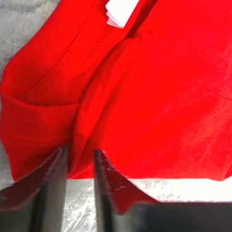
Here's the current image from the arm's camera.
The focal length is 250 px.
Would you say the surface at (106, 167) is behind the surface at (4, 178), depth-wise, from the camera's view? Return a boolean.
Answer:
false
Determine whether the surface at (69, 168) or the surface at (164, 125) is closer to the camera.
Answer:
the surface at (69, 168)
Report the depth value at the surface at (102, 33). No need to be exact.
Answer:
~143 millimetres
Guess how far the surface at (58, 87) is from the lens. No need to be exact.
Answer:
~142 millimetres
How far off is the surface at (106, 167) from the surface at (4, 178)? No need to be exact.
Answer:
~73 millimetres
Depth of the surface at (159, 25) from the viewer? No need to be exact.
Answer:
~158 millimetres
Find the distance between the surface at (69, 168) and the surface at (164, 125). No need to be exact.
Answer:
~79 millimetres
